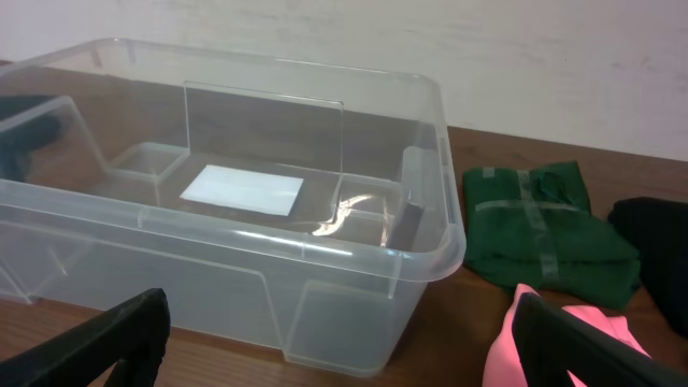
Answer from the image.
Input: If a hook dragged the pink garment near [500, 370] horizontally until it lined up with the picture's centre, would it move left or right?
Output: left
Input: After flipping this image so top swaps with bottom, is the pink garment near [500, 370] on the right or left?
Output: right
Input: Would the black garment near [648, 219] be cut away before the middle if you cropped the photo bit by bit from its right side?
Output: yes
